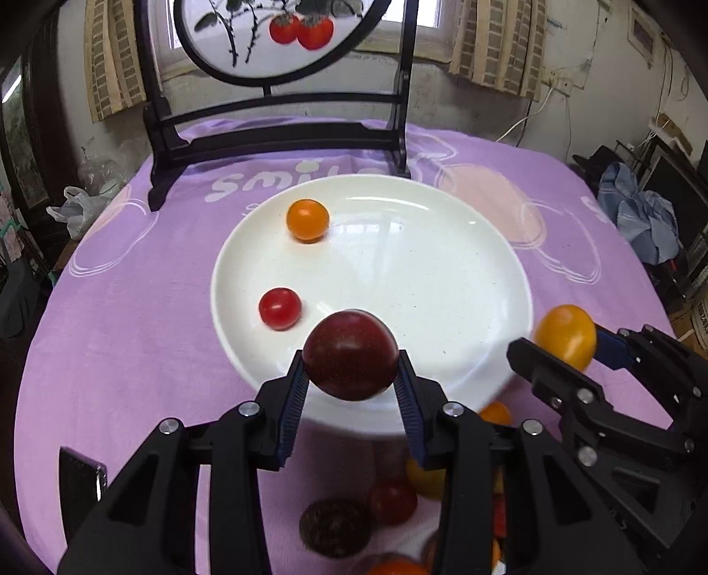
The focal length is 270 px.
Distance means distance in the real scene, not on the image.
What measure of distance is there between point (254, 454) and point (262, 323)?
0.454ft

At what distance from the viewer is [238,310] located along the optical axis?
0.618ft

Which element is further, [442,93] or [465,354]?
[442,93]

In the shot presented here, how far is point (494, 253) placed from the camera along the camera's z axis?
0.229 m

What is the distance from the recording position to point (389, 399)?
0.538ft

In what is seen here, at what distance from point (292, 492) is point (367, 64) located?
3.370 feet

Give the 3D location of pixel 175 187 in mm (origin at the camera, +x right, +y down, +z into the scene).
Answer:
(-261, -155, 325)

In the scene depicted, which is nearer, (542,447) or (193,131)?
(542,447)

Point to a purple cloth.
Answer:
[110, 309]

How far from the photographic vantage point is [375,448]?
0.152m

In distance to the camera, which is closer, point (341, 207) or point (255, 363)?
point (255, 363)

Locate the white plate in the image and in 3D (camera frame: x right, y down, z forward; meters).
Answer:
(442,283), at (0.081, -0.007, 0.227)

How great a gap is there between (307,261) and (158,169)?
11.09 inches

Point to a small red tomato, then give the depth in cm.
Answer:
(279, 308), 17.9 cm

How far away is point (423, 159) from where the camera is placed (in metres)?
0.361

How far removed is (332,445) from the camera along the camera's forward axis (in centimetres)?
15.2

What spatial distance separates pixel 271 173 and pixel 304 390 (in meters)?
0.303

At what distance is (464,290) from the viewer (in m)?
0.222

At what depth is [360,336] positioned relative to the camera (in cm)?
10.1

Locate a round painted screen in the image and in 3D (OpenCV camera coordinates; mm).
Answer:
[283,132], at (-89, -214, 313)

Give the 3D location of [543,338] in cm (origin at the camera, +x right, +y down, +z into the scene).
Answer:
(9.2, 2.2, 10.4)

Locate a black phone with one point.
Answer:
(82,486)

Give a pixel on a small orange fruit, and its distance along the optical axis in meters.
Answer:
[307,219], 0.229 meters
